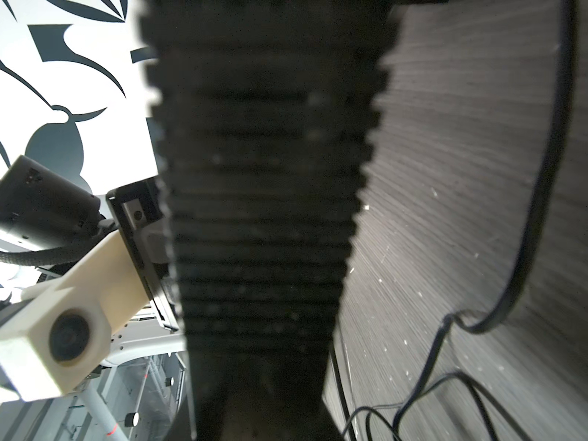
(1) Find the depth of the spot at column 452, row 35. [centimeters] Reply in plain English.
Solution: From the lens, the spot at column 452, row 35 is about 10.8 cm away.
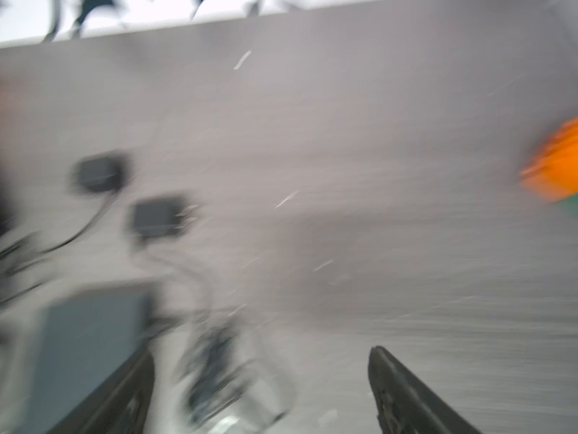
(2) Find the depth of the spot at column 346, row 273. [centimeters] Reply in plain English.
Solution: From the lens, the spot at column 346, row 273 is about 22.6 cm away.
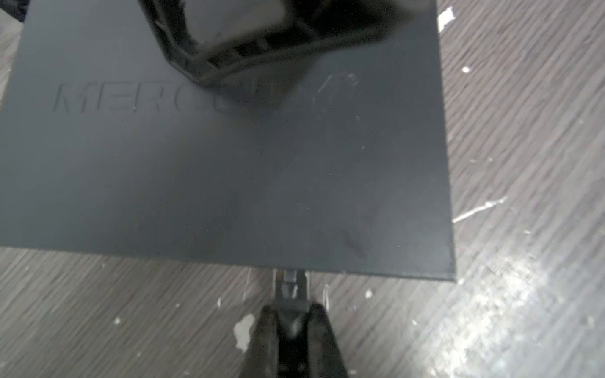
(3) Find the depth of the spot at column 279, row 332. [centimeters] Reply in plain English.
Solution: From the lens, the spot at column 279, row 332 is about 8.5 cm away.
